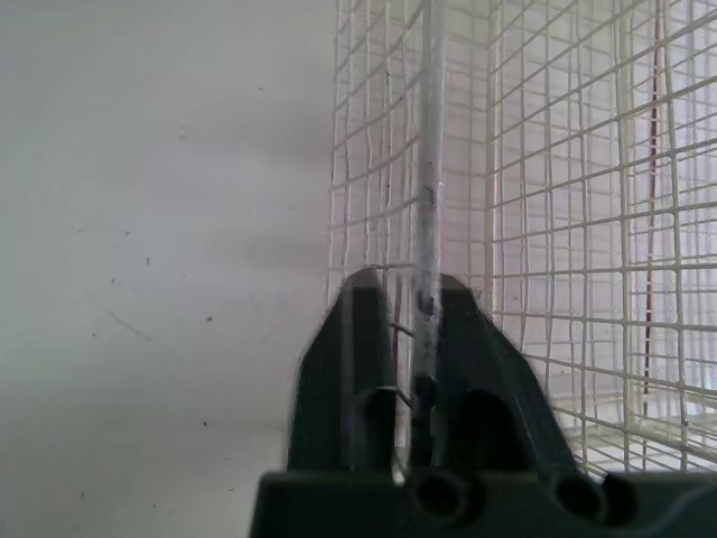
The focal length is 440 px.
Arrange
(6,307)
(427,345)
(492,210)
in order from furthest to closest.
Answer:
(492,210), (6,307), (427,345)

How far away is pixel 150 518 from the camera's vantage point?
5.41 inches

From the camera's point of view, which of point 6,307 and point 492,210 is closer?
point 6,307

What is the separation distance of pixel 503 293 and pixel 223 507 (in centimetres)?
13.1

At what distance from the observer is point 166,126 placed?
0.482ft

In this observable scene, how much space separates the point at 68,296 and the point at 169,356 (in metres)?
0.04

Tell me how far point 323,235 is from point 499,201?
0.253 feet

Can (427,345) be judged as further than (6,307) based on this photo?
No

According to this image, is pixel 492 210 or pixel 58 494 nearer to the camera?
pixel 58 494

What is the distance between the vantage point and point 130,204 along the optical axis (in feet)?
0.47

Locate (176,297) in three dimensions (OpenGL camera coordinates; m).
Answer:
(-0.062, -0.009, -0.145)

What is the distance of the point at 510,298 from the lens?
18.2cm

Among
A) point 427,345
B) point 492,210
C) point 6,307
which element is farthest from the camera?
point 492,210

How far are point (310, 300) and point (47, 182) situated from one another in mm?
92

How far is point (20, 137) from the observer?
0.13 metres

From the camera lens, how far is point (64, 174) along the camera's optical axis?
137 millimetres

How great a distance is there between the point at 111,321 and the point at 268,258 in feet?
0.18

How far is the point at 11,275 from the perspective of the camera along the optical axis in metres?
0.13

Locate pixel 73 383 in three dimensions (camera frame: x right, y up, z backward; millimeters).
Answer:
(-90, -36, -134)

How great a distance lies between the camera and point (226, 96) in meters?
0.15

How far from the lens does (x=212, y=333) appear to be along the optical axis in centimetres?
14.8

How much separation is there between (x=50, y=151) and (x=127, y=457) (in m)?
0.10

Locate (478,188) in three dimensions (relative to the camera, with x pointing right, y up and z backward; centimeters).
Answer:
(4.9, 3.4, -18.2)
